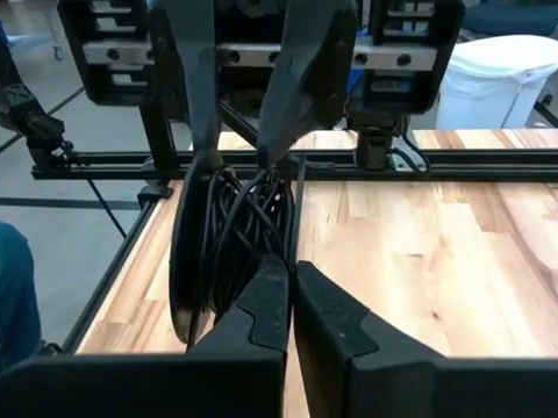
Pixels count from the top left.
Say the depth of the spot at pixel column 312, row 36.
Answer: 13.2 cm.
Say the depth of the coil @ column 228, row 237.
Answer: 11.8 cm.
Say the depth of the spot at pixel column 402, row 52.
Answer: 17.1 cm.
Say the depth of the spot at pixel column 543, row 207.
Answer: 57.0 cm.
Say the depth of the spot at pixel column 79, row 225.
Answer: 178.8 cm.
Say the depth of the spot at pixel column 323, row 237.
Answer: 54.1 cm.
